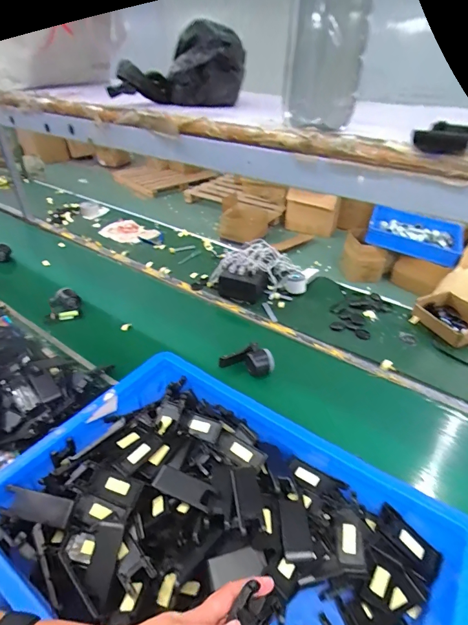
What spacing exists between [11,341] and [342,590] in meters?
0.933

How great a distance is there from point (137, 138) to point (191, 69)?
4.17 inches

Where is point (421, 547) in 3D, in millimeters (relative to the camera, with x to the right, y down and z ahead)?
(278, 348, 532)

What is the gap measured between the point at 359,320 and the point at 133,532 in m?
0.813

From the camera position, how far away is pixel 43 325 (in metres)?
1.149

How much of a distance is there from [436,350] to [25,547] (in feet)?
3.275

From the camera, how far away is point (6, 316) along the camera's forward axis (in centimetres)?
110.1

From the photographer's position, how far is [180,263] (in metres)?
1.395

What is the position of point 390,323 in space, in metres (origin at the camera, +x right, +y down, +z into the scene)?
(0.466, 0.032, 1.074)

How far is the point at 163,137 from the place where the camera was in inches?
17.27

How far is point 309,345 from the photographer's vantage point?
1.029 metres

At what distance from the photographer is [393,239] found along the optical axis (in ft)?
8.822

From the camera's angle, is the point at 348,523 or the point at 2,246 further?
the point at 2,246

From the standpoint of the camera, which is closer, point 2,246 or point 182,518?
point 182,518

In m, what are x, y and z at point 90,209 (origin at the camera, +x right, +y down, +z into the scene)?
(-0.726, -0.523, 1.825)

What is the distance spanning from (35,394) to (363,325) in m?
0.864

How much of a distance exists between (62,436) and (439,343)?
3.169 feet

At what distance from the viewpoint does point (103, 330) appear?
1177 mm

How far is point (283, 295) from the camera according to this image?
1.187m

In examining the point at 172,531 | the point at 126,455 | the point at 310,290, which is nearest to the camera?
the point at 172,531

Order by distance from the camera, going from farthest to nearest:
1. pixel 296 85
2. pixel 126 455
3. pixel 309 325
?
pixel 309 325 > pixel 126 455 > pixel 296 85

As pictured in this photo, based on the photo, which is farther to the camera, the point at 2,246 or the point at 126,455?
the point at 2,246

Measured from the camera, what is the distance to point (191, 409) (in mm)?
663
